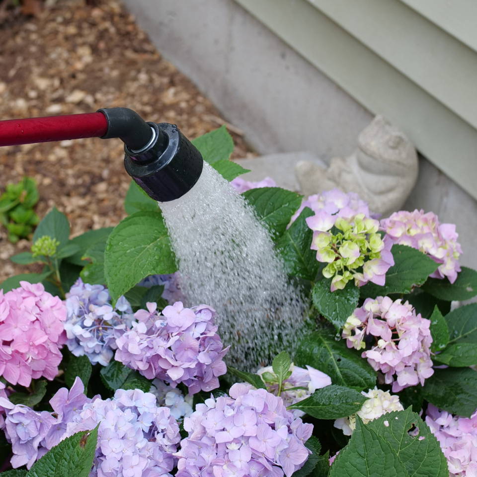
closest to lens, the black hose nozzle seen at (155, 154) or the green leaf seen at (137, 252): the black hose nozzle
depth at the white hydrangea floret seen at (370, 409): 1.04 metres
distance the green leaf seen at (137, 252) to the purple hydrangea blossom seen at (175, 346): 0.13 metres
